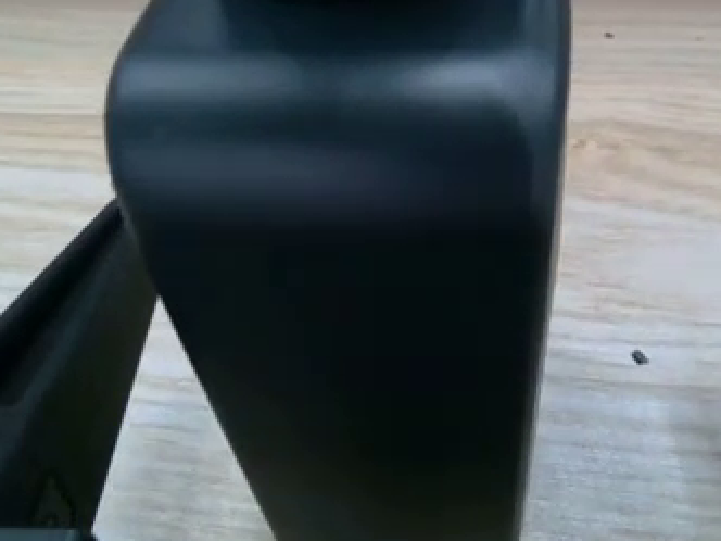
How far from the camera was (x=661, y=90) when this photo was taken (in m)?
0.219

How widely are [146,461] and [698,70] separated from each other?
0.654 ft

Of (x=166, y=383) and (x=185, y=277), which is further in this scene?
(x=166, y=383)

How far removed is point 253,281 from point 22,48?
0.272m

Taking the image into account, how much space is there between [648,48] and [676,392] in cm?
13.1

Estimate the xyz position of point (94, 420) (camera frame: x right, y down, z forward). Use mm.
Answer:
(-33, 19, 93)

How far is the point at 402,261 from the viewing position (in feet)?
0.182

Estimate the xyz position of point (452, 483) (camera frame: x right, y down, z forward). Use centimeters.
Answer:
(1.0, 2.3, 7.8)

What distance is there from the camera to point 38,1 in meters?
0.311

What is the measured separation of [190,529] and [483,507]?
0.088 metres

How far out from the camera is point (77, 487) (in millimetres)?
88

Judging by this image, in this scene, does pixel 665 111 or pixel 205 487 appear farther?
pixel 665 111

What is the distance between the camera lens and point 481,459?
0.075m

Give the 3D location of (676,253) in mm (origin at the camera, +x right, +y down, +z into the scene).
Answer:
(82, -4, 180)

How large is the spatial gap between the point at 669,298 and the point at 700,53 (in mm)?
105

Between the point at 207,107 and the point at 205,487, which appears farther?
the point at 205,487

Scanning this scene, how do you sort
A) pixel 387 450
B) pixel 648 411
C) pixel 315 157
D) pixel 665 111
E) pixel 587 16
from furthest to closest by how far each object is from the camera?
pixel 587 16 > pixel 665 111 > pixel 648 411 > pixel 387 450 > pixel 315 157

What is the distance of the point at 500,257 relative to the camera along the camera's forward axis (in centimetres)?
5.5

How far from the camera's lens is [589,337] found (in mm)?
168

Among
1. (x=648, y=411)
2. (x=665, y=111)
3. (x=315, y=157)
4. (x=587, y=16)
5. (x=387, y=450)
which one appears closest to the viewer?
(x=315, y=157)

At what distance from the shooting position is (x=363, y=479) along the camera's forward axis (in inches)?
3.12

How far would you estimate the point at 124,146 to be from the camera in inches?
2.16

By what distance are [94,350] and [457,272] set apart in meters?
0.056
